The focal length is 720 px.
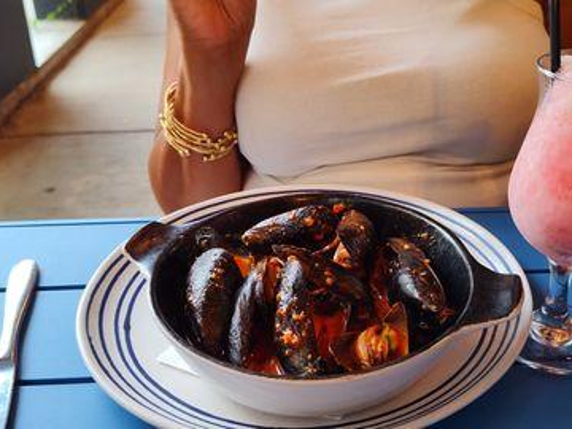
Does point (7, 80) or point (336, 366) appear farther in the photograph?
point (7, 80)

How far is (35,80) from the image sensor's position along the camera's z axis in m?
3.05

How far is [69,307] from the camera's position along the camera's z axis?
681mm

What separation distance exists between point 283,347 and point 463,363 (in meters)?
0.15

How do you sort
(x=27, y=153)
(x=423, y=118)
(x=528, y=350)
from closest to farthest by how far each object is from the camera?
1. (x=528, y=350)
2. (x=423, y=118)
3. (x=27, y=153)

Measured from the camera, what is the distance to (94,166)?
2.40 metres

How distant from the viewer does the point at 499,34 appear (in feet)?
3.13

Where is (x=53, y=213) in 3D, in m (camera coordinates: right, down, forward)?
(-0.66, 0.00, 2.11)

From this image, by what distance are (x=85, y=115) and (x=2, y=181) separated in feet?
1.87

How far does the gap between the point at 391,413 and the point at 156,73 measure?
9.37ft

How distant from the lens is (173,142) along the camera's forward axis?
3.19 ft

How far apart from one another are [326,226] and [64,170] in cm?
192

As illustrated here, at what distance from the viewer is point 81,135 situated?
8.60 feet

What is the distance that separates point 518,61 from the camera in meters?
0.93

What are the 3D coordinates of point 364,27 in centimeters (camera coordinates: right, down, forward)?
(11, -26, 100)

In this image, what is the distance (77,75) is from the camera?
3208 mm

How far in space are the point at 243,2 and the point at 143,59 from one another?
255 cm

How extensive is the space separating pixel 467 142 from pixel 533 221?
15.5 inches

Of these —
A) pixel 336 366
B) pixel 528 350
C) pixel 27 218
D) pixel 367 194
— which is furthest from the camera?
pixel 27 218

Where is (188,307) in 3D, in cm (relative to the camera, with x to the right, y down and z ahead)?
(-7, 7, 54)

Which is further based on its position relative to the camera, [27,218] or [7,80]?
[7,80]

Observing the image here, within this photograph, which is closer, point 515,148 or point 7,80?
point 515,148

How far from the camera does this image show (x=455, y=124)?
93cm
